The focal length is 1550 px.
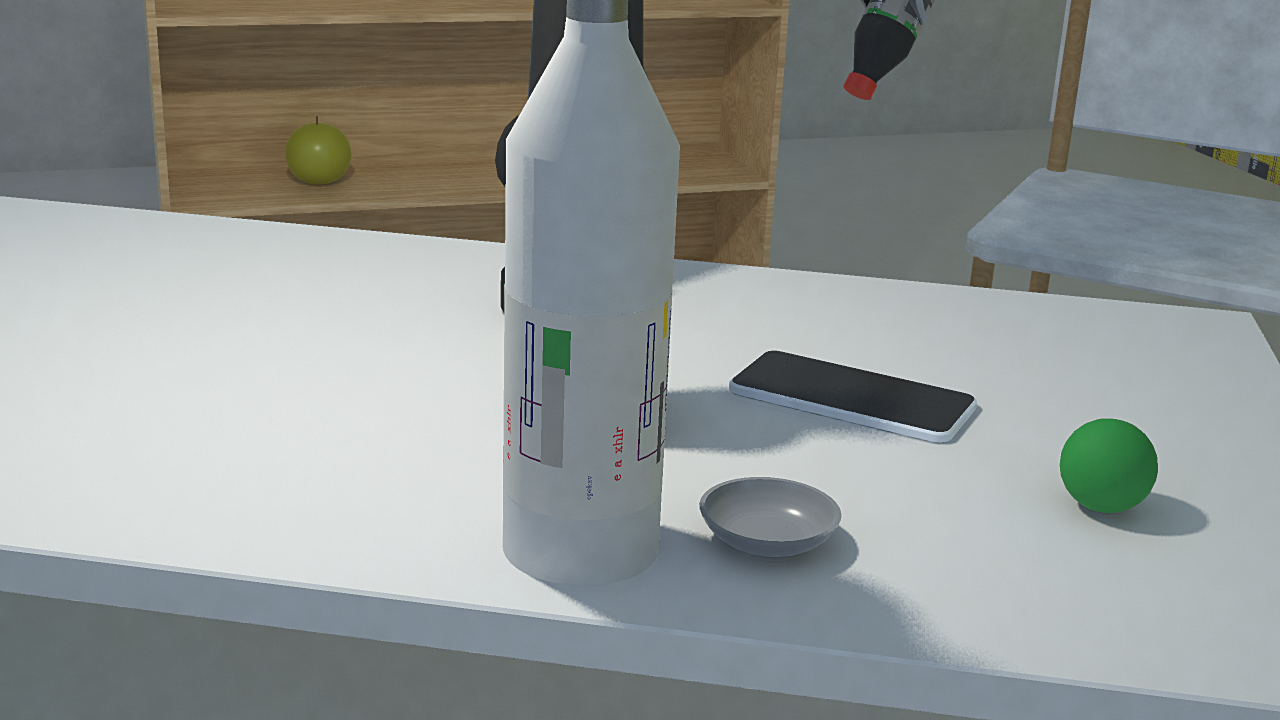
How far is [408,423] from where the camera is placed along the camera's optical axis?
3.325 ft

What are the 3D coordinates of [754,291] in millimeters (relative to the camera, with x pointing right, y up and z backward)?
(94, 56, -1278)

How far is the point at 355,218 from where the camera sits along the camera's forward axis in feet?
7.013

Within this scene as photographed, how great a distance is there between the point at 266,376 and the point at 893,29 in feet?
2.381

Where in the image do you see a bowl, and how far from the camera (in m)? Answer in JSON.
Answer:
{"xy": [769, 515], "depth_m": 0.907}

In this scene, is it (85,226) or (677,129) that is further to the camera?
(677,129)

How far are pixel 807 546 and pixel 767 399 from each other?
0.227 meters

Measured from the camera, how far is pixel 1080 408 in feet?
3.550

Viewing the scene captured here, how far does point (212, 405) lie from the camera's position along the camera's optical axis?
1.027m

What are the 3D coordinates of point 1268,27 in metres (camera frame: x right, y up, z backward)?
(0.845, 0.447, -2.085)

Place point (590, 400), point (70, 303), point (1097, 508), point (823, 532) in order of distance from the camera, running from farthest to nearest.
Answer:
point (70, 303) > point (1097, 508) > point (823, 532) > point (590, 400)

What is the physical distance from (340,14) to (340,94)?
9.15 inches

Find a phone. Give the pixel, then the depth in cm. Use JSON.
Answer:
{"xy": [855, 396], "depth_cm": 106.4}

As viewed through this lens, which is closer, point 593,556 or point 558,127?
point 558,127

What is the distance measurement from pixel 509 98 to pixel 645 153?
1.424 metres

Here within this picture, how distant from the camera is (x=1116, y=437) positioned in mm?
911

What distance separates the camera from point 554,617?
0.805m

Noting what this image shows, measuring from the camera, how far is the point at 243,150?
2055 mm

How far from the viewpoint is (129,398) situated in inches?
40.61
